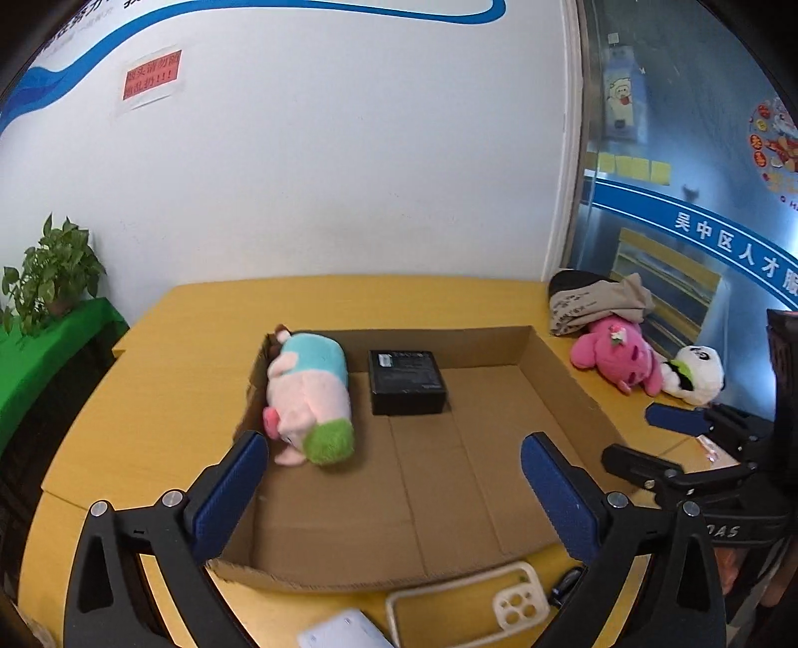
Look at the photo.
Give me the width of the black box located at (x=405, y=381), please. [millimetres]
102 mm.

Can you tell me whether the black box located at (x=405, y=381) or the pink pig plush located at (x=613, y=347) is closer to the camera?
The black box.

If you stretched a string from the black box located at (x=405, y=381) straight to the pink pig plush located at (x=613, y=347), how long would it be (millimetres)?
424 mm.

